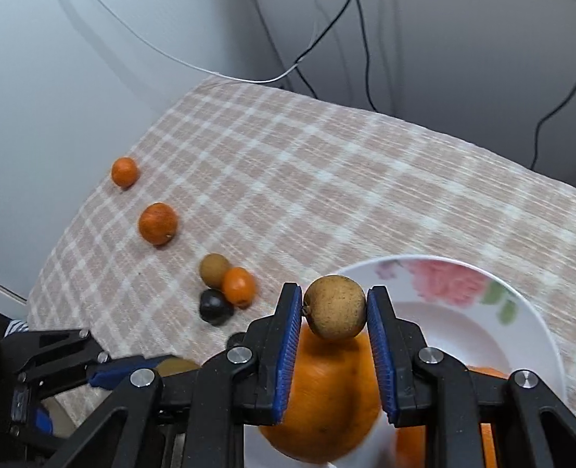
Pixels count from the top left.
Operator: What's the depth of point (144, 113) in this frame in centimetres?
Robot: 43.0
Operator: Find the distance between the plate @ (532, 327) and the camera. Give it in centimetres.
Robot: 13.0
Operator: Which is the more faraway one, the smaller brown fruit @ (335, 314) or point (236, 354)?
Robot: smaller brown fruit @ (335, 314)
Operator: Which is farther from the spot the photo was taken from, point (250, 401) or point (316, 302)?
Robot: point (316, 302)
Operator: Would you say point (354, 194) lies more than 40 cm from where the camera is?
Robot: Nope
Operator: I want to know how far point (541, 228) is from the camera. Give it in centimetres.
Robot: 17.8
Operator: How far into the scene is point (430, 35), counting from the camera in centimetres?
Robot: 30.4
